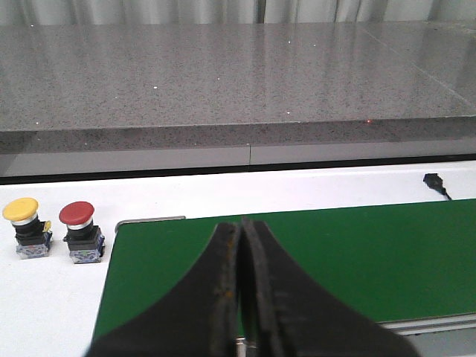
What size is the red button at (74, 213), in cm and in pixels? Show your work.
True size: about 3.7 cm
Endpoints: (59, 213), (92, 213)
Apparent size = 92 - 59 = 33 px
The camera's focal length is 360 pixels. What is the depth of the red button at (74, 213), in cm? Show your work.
Distance = focal length * true size / apparent size = 360 * 3.7 / 33 = 40.4 cm
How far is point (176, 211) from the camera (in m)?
0.54
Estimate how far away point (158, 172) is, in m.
0.62
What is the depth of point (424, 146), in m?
0.64
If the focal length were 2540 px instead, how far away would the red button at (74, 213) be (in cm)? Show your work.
Distance = focal length * true size / apparent size = 2540 * 3.7 / 33 = 284.8 cm
